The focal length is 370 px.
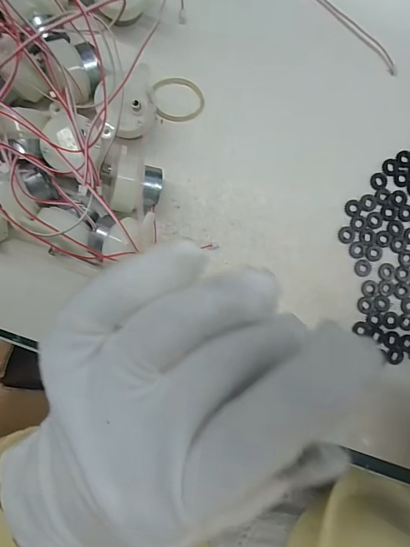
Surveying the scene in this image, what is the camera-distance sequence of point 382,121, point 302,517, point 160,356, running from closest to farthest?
point 160,356 → point 302,517 → point 382,121

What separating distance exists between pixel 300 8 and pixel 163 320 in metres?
0.221

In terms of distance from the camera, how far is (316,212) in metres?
0.230

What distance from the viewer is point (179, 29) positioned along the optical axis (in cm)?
22.3

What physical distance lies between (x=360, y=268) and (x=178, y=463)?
0.558ft

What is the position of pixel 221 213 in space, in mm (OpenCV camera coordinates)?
(11, -38, 227)

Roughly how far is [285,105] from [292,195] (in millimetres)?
57

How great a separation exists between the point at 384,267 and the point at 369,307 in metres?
0.027

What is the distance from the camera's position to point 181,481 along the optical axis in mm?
110

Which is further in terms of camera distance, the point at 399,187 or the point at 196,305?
the point at 399,187

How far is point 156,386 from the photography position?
121mm

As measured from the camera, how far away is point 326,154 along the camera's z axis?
0.229m

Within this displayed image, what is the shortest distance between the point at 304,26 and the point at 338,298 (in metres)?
0.172

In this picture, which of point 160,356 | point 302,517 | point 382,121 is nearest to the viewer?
point 160,356

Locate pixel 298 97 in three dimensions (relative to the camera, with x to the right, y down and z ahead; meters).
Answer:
(0.059, -0.111, 0.231)

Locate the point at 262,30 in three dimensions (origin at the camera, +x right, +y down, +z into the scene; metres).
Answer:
(0.036, -0.153, 0.230)

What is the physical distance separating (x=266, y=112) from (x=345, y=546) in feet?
0.806

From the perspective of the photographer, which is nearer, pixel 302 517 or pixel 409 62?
pixel 302 517

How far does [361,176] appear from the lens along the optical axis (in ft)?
0.752

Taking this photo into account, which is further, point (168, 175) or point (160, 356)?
point (168, 175)

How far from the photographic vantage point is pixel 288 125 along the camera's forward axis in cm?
22.9

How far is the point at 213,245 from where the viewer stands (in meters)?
0.224

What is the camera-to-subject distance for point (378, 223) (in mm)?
229
